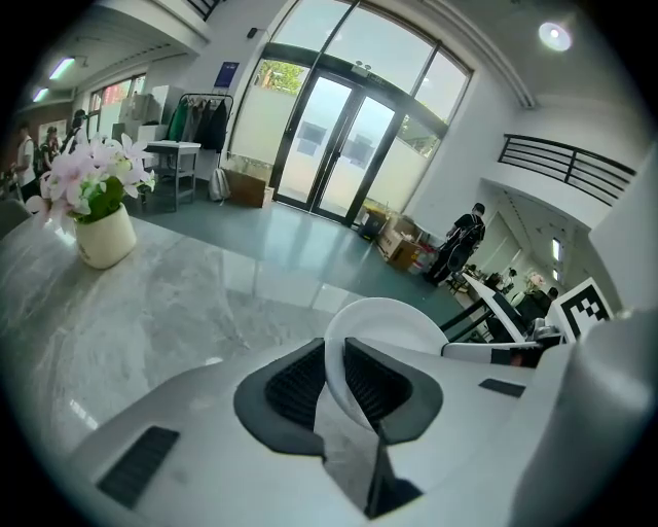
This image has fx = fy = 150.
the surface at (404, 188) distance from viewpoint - 271 cm
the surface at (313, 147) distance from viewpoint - 220 cm
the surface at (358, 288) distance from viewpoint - 163 cm
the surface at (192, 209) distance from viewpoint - 148 cm
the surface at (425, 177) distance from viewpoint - 248 cm
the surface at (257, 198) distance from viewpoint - 209 cm
